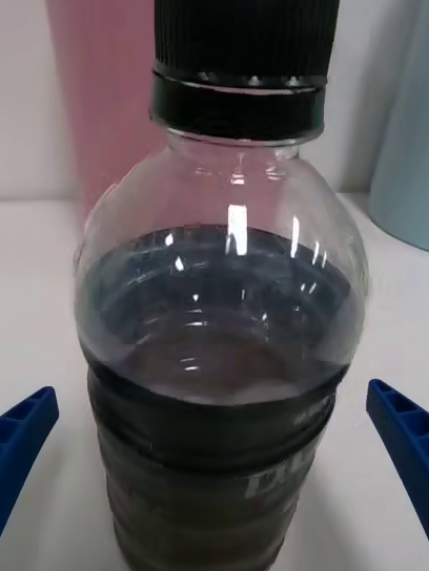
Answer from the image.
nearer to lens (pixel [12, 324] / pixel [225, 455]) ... Pixel [225, 455].
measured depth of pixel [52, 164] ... 38.6 cm.
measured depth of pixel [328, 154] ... 42.3 cm.
